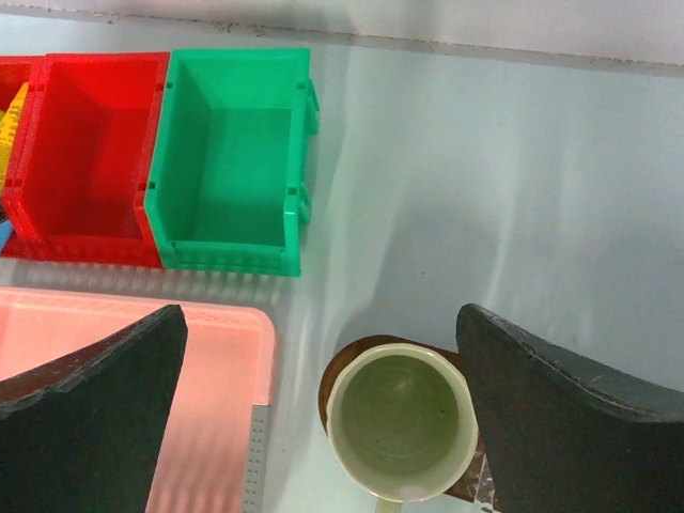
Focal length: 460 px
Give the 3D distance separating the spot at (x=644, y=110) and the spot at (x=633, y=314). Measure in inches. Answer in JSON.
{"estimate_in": 7.2}
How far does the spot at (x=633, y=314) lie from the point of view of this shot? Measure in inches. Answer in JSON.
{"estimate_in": 14.8}
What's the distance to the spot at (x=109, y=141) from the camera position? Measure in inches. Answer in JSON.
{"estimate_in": 17.8}
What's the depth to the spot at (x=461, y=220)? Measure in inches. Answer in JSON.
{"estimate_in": 16.0}
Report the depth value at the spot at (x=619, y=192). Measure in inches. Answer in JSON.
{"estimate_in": 15.7}
